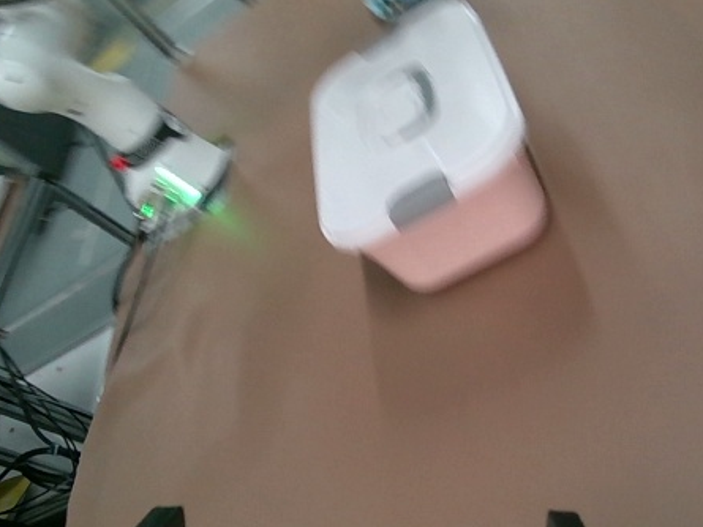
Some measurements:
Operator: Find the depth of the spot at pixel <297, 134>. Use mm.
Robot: 1119 mm
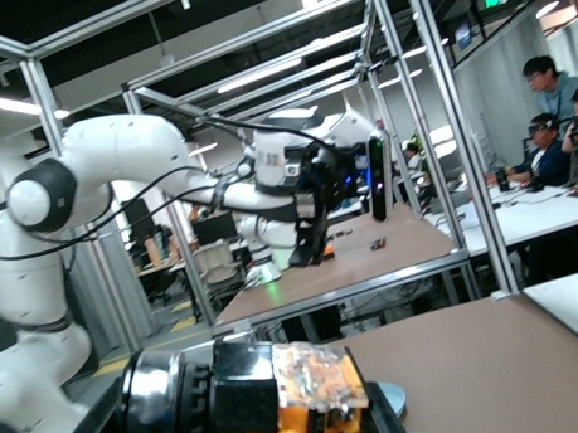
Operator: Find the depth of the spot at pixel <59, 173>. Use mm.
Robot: 728 mm
